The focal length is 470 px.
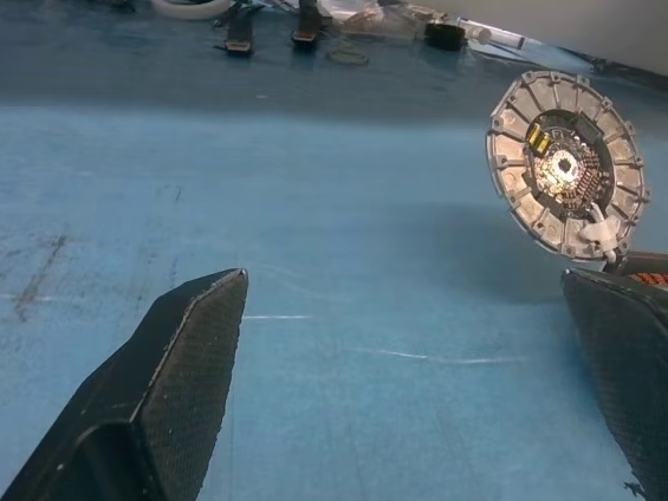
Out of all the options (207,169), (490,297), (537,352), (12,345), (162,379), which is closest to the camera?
(162,379)

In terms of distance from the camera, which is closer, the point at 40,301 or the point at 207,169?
the point at 40,301

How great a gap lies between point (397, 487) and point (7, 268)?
18.6 cm

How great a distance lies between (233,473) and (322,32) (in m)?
0.606

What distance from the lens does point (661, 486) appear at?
0.224ft

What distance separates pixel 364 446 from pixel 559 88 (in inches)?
7.20

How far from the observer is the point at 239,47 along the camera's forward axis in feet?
1.636

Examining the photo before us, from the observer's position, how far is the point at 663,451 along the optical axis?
68 millimetres

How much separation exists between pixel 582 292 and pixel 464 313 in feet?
0.388

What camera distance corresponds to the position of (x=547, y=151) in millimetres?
209

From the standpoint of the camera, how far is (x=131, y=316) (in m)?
0.191

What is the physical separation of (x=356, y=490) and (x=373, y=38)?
631 mm

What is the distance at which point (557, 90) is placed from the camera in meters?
0.212

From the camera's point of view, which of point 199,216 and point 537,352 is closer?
point 537,352

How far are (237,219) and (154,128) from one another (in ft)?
0.420

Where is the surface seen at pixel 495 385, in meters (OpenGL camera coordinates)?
(0.064, -0.053, -0.180)

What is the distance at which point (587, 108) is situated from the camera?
21.8cm

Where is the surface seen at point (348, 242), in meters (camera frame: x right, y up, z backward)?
(0.009, 0.004, -0.246)

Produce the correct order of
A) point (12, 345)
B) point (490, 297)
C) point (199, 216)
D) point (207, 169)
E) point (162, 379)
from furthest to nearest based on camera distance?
point (207, 169)
point (199, 216)
point (490, 297)
point (12, 345)
point (162, 379)

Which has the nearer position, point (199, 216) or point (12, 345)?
point (12, 345)

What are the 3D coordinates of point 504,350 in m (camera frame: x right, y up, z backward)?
(0.073, -0.043, -0.196)

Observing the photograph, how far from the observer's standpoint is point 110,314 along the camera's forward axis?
19.1 centimetres

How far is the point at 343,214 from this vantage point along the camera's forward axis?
10.52 inches
